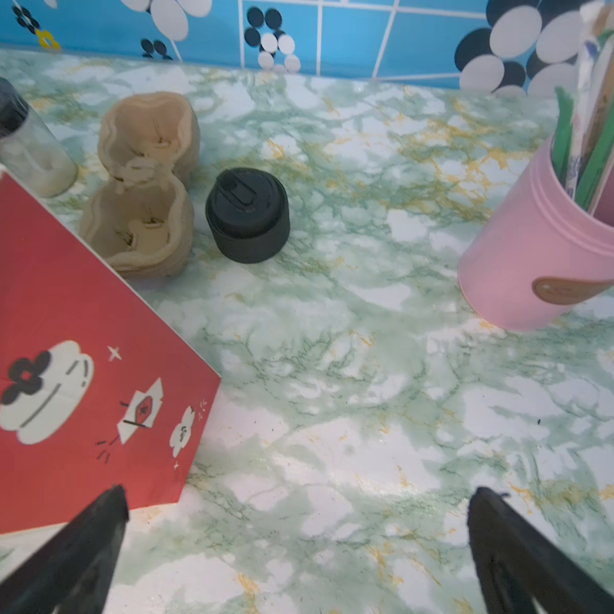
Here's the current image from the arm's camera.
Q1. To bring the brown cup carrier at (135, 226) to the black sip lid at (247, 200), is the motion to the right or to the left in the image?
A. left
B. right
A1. B

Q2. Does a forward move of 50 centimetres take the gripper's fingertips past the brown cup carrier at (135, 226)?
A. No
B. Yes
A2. B

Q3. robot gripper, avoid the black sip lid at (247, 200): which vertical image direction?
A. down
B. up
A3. A

